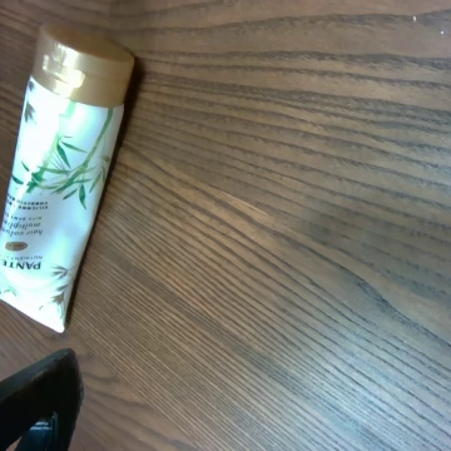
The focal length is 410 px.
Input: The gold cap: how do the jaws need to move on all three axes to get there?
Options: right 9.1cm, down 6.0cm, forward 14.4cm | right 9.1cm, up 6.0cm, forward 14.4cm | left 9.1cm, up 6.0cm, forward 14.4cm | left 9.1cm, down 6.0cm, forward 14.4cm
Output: left 9.1cm, up 6.0cm, forward 14.4cm
